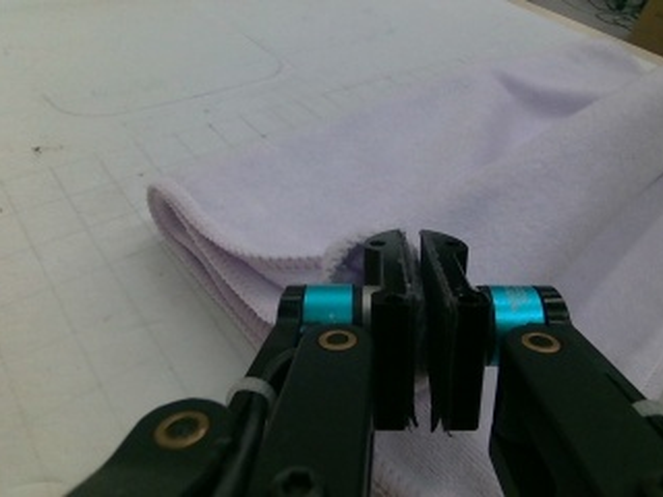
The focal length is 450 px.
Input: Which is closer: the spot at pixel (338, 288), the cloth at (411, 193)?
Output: spot at pixel (338, 288)
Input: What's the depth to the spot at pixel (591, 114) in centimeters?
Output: 20.7
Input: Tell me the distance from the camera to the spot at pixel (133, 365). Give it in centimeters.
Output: 15.1
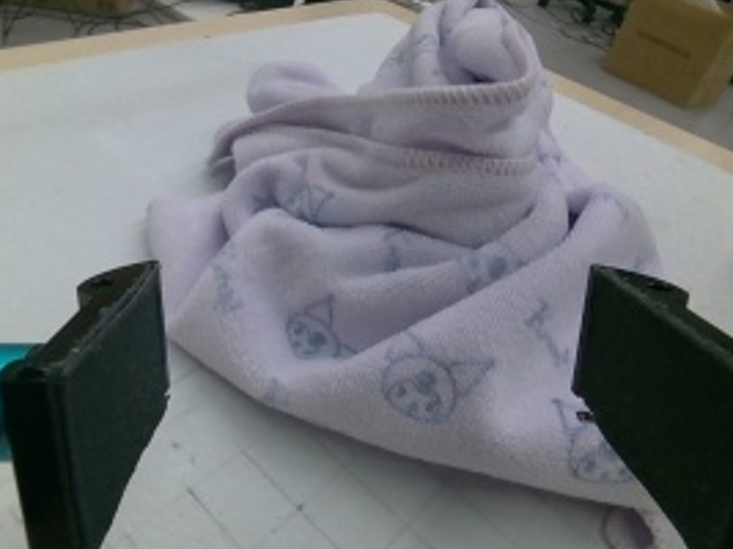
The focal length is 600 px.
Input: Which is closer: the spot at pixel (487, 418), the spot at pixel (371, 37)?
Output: spot at pixel (487, 418)
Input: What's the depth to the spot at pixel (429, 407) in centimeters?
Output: 16.9
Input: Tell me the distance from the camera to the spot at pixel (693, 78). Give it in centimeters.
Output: 251.0
